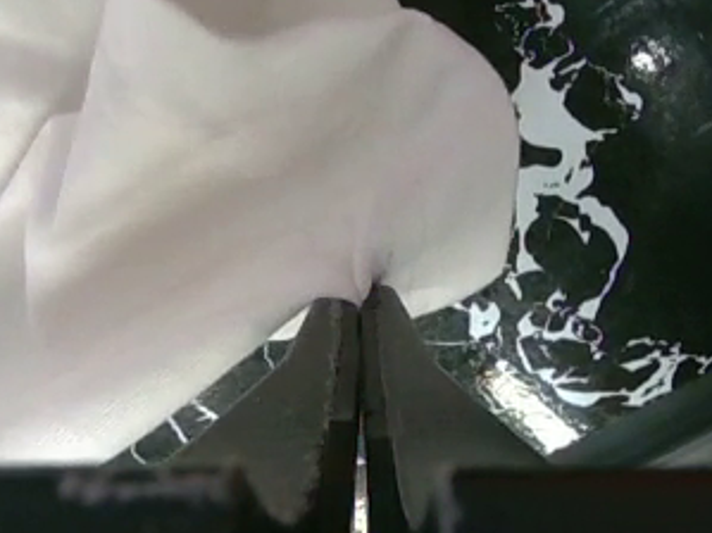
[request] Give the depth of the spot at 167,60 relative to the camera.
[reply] About 0.192 m.
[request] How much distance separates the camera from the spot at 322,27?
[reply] About 0.186 m.
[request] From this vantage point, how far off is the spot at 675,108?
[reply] About 0.209 m.
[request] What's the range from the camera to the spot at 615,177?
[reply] About 0.220 m.
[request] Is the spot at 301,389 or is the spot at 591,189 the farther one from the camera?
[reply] The spot at 591,189.
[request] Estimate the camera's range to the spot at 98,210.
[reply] About 0.206 m.
